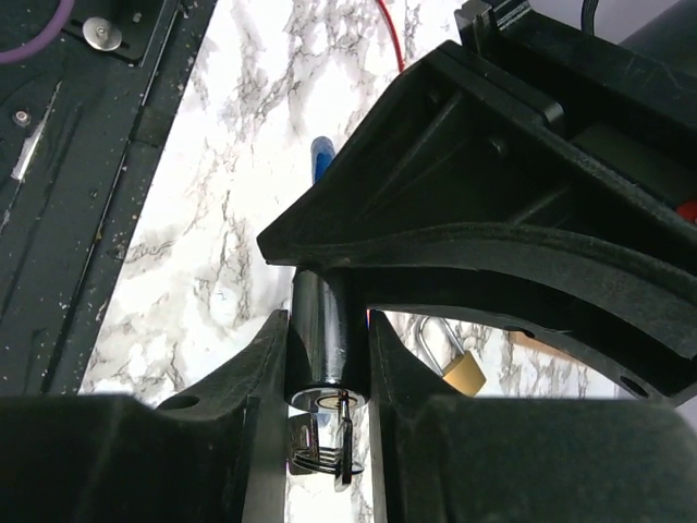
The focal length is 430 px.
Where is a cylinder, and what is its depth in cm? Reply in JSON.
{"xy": [328, 364], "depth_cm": 11.5}
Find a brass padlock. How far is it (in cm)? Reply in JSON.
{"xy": [463, 375], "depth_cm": 50.4}
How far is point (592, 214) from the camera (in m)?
0.087
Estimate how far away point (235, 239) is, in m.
0.413
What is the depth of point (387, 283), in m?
0.143
